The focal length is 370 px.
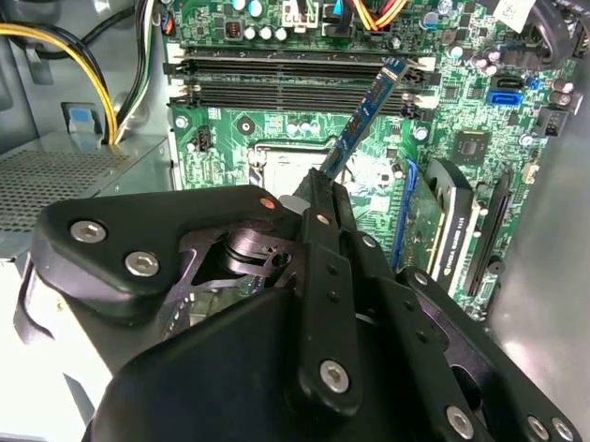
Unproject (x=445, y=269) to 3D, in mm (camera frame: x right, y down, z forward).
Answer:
(83, 27, 204)

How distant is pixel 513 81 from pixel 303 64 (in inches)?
4.79

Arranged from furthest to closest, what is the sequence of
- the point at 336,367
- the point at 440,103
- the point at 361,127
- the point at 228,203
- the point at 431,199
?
the point at 440,103 → the point at 431,199 → the point at 361,127 → the point at 228,203 → the point at 336,367

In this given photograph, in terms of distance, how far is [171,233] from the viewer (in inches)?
3.33

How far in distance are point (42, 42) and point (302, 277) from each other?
0.258 metres

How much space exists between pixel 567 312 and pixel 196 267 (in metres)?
0.223

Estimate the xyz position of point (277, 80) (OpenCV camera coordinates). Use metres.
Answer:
(-0.011, -0.086, 0.225)

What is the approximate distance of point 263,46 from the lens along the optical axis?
8.51 inches

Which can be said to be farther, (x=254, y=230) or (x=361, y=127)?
(x=361, y=127)

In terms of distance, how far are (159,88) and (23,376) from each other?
7.16 inches

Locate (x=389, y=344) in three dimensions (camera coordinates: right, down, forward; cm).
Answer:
(2.2, 2.9, 8.7)

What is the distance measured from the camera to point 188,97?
0.759ft

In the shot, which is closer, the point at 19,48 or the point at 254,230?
the point at 254,230

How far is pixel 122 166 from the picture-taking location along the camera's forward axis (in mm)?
214

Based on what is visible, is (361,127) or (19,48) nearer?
(361,127)

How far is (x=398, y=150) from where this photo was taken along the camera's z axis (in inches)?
9.66

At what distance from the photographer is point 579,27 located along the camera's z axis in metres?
0.196

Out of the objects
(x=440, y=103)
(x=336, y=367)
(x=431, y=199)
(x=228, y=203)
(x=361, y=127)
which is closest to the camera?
(x=336, y=367)

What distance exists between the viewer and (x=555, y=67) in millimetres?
172

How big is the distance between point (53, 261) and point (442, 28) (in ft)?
0.732

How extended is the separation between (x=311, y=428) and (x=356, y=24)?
209 millimetres

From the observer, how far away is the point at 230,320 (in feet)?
0.249

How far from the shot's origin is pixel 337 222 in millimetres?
140
